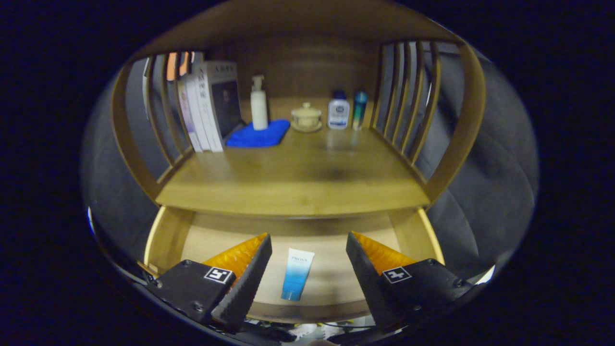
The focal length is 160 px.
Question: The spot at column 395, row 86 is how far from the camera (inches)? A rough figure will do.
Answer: That's 11 inches.

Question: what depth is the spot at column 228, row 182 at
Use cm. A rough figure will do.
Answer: Approximately 24 centimetres.

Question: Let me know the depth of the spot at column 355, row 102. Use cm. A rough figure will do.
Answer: It's roughly 40 centimetres from the lens.

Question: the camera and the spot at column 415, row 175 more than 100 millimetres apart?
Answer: Yes.

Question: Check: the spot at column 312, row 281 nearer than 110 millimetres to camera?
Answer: No.

